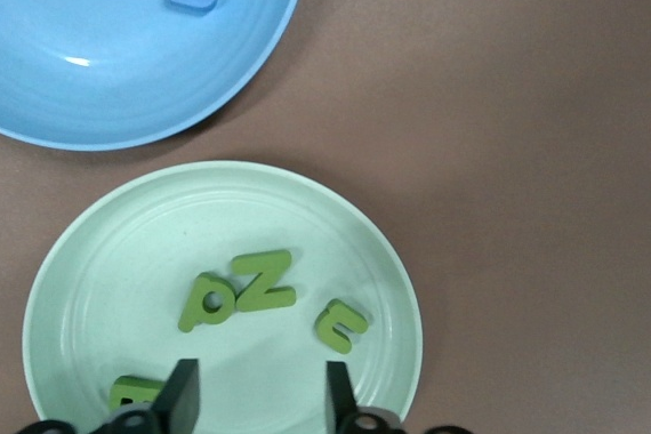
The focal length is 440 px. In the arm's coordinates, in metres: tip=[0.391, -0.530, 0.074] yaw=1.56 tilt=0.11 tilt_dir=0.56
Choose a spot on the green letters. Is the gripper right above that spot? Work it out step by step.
Green letters: at (251, 290)
Going straight down, the gripper lands at: (261, 320)
Error right in the image ≈ -0.004 m
Error up in the image ≈ 0.019 m
Image right, in the arm's axes = (cos(yaw), sin(yaw)) = (cos(1.56), sin(1.56)) = (0.011, 1.000)
Image up, in the arm's axes = (-sin(yaw), cos(yaw)) = (-1.000, 0.011)
Move = error right × image right + error up × image up = -0.004 × (0.011, 1.000) + 0.019 × (-1.000, 0.011) = (-0.019, -0.004) m
Goal = tip + move = (0.391, -0.530) + (-0.019, -0.004) = (0.372, -0.534) m
Length of the move = √((-0.019)² + (-0.004)²) = 0.019 m
Lined up (within 0.02 m)? 0.019 < 0.02, so yes
